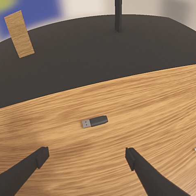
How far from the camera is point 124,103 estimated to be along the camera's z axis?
21.5 centimetres

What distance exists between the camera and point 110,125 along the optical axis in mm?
188

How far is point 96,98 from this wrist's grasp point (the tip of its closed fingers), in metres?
0.130

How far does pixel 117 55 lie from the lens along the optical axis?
167.2cm

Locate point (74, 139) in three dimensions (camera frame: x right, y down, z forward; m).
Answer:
(-0.035, 0.063, 0.174)

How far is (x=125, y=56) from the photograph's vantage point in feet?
5.372

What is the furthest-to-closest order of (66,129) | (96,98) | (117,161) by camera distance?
(96,98) > (66,129) > (117,161)

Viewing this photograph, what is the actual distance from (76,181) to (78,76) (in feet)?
4.333

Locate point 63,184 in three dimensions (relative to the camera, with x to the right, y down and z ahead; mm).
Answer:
(-45, 115, 129)

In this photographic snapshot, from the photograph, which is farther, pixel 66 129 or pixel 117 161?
pixel 66 129

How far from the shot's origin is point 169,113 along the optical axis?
0.193 metres

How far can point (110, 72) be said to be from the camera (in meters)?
1.400

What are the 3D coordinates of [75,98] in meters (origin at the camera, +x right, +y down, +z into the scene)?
(-0.043, 0.002, 0.226)

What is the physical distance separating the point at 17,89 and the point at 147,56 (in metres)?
1.859

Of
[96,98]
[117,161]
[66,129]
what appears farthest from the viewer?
[96,98]

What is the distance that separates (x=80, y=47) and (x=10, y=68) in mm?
1283

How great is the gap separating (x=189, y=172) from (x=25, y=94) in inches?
59.00

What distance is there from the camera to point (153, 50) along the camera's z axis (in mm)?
1775

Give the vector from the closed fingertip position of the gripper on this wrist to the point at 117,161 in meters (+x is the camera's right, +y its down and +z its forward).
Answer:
(0.037, 0.036, 0.046)

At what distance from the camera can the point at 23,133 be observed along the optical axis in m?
0.180

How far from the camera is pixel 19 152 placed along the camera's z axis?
157mm

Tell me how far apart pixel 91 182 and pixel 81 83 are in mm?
1212

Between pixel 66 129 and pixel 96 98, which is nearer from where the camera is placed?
pixel 66 129

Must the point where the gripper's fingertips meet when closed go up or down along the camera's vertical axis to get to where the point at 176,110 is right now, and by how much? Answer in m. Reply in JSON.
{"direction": "up", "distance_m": 0.027}

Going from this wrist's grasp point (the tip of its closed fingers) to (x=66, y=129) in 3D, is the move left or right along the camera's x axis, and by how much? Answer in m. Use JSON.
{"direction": "left", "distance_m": 0.039}

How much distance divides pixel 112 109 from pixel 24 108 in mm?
175
